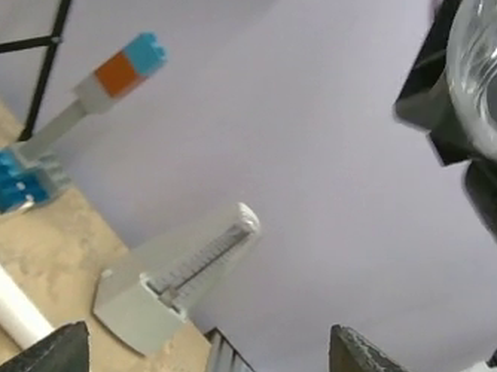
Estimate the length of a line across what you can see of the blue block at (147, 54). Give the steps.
True size ≈ 3.6 cm
Opposite edges: (136, 38), (157, 70)
Size in the image = √((157 - 136)² + (70 - 38)²) = 38 px
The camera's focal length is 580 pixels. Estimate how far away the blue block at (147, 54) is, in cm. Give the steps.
Distance from the camera = focal length × true size / size in the image = 580 × 3.6 / 38 = 54.9 cm
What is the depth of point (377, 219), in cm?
79.0
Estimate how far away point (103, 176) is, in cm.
80.0
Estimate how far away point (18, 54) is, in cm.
74.2
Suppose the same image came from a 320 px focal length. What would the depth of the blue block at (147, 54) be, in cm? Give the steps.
Distance from the camera = focal length × true size / size in the image = 320 × 3.6 / 38 = 30.3 cm
